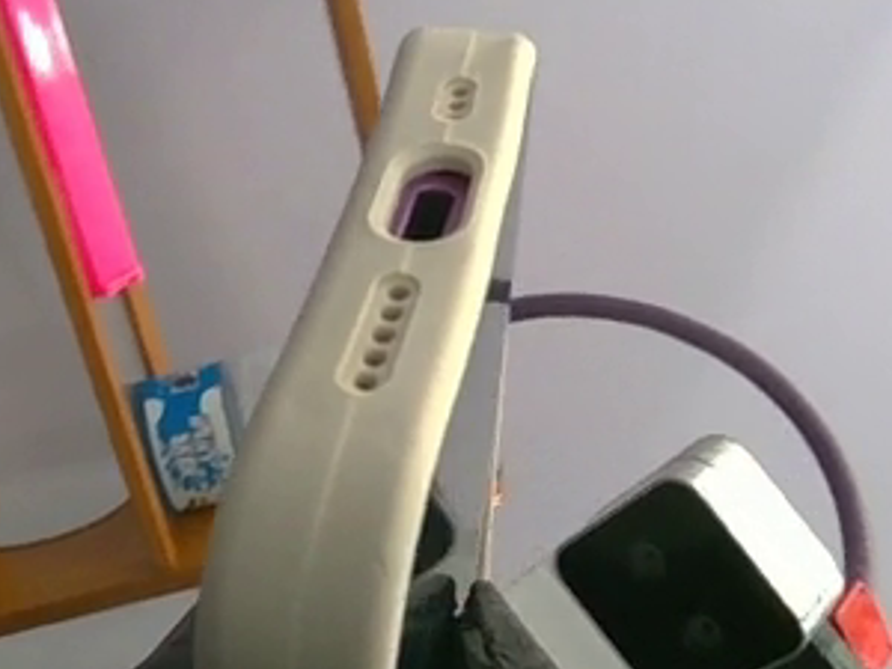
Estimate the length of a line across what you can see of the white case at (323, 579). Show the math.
Physical size ≈ 1.3 cm
Opposite edges: (208, 562), (405, 592)
Size in pixels = √((405 - 208)² + (592 - 562)²) = 199 px
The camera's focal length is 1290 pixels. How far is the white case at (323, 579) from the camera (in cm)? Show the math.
Depth = focal length · physical size / size in pixels = 1290 · 1.3 / 199 = 8.4 cm
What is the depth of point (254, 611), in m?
0.08
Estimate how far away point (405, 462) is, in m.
0.08
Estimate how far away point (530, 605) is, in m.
0.27
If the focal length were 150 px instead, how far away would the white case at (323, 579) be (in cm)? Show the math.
Depth = focal length · physical size / size in pixels = 150 · 1.3 / 199 = 1.0 cm
